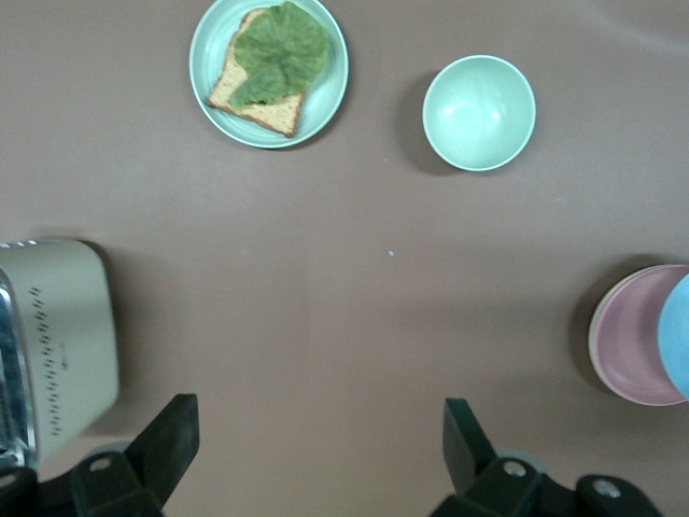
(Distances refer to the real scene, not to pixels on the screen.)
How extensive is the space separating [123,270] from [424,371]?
0.45m

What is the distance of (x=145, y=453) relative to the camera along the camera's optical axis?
0.377ft

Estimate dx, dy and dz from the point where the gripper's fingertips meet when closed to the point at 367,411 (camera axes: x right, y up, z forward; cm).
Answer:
(3.9, -15.4, 44.1)

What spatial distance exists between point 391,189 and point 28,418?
48.5cm

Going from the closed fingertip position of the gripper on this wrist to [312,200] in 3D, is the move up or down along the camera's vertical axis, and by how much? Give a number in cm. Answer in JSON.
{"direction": "up", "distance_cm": 14.6}

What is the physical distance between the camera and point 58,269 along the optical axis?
477 mm

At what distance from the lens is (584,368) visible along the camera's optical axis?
596 mm

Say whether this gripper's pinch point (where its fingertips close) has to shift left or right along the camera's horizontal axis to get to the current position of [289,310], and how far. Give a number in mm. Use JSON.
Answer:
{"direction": "left", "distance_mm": 72}

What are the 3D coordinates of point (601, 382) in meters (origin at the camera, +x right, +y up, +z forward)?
(0.367, -0.173, 0.599)

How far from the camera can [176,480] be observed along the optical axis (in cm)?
13.3

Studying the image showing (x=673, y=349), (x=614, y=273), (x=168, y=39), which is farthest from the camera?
(x=614, y=273)

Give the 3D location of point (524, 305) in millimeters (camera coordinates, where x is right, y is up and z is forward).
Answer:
(248, -59, 583)

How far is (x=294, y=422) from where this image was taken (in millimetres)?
607

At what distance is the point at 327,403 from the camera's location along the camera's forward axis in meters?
0.60

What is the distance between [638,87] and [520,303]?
0.32m

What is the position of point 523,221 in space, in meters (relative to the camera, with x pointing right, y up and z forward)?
(0.240, 0.057, 0.568)

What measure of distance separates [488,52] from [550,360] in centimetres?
43.1

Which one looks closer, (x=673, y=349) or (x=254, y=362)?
(x=673, y=349)

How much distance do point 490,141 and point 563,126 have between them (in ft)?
0.34

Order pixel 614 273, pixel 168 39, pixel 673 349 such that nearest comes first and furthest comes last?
pixel 673 349, pixel 168 39, pixel 614 273

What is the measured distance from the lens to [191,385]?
0.60 metres

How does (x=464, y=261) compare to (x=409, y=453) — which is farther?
(x=409, y=453)

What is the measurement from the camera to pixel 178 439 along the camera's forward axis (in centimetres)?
13.4

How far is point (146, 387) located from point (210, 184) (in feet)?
1.00

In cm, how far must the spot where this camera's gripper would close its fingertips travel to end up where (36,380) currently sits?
41.5

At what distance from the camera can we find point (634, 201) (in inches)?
22.20
